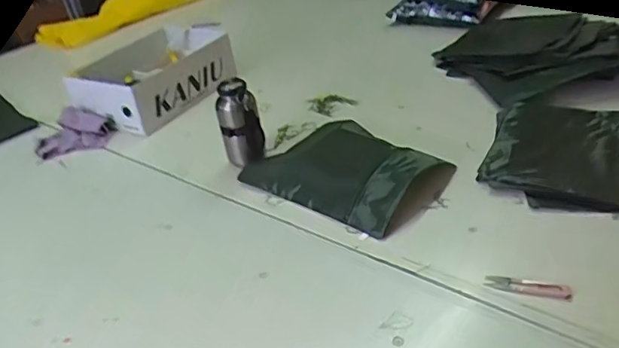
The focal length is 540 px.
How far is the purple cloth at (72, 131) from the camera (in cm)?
121.0
